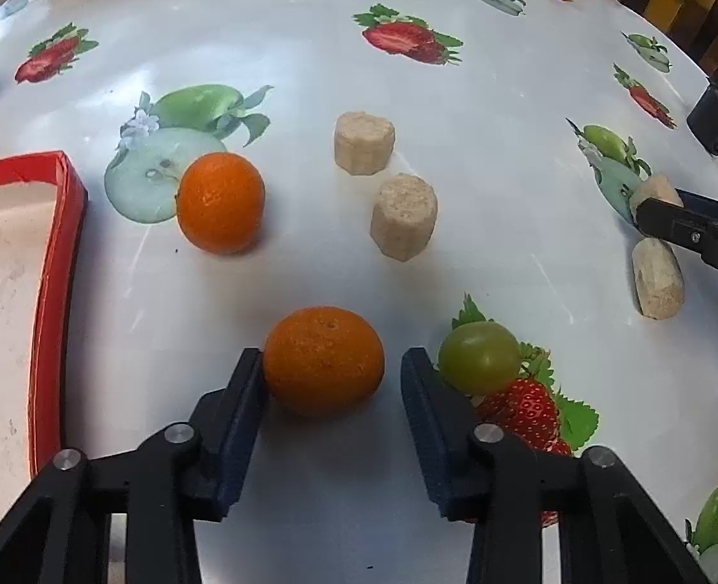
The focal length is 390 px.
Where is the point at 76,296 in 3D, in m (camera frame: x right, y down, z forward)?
(-0.110, 0.004, 0.125)

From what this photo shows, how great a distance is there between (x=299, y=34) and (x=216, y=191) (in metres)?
0.17

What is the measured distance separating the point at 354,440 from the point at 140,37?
28.3cm

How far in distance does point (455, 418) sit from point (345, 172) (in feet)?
0.39

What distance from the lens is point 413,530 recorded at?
0.371 ft

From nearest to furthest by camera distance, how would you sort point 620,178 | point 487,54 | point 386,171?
point 386,171, point 620,178, point 487,54

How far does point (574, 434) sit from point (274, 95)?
216 mm

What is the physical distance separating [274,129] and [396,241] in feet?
0.28

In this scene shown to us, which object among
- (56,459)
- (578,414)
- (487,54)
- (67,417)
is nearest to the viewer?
(56,459)

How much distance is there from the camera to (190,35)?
8.07 inches

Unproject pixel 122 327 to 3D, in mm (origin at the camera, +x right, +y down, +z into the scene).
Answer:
(-86, 15, 125)

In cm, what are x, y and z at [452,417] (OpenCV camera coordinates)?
(2.2, 3.0, 8.7)

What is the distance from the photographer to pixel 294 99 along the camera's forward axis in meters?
0.19

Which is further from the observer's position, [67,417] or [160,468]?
[67,417]

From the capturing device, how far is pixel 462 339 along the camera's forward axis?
0.12 meters

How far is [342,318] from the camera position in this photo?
4.45 inches

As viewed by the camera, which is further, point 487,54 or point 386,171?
point 487,54

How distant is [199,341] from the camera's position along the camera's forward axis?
128 mm

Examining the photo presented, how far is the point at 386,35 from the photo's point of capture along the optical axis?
230 mm

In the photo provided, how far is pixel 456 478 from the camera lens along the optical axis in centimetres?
7.3

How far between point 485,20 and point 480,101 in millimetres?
143

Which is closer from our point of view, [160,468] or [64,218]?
[160,468]

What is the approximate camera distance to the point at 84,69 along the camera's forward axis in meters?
0.18
